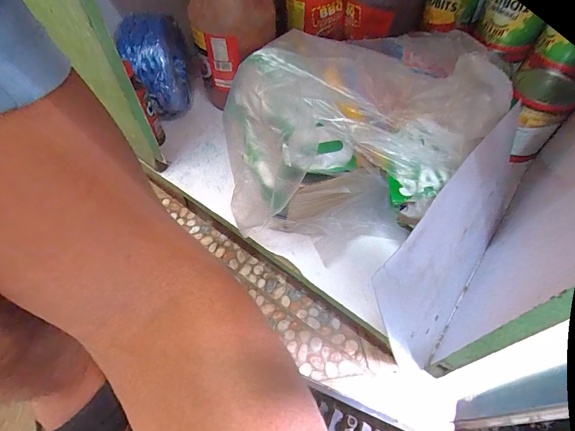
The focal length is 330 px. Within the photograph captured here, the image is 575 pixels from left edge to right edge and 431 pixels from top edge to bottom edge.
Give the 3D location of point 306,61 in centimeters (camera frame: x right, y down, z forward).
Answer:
(2.1, -17.4, 36.7)

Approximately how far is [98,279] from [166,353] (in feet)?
0.173

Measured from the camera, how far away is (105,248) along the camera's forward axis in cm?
15.0

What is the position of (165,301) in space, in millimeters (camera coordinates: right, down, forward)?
(-65, 46, 173)

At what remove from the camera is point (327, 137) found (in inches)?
15.21

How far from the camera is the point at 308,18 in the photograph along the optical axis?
70.5cm

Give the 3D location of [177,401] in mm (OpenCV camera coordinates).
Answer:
(-56, 95, 167)

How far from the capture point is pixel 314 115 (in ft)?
1.135

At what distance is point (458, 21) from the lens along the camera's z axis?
0.599m

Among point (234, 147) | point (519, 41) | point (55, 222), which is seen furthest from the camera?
point (519, 41)

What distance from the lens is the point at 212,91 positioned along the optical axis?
0.634 meters

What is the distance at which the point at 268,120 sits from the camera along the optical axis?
1.146ft

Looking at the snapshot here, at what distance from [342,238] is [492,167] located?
0.652ft

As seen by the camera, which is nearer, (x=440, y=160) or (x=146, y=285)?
(x=146, y=285)

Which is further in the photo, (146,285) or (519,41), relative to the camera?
(519,41)

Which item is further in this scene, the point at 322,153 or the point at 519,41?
the point at 519,41

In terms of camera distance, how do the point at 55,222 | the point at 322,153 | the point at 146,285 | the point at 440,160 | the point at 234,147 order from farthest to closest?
the point at 234,147 > the point at 322,153 > the point at 440,160 > the point at 146,285 > the point at 55,222

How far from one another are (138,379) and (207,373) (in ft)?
0.124

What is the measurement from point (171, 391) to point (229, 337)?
1.50 inches

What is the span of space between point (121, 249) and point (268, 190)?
0.258 m

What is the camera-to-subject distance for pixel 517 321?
0.233 m

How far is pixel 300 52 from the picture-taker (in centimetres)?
37.3

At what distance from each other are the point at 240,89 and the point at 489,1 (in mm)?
480
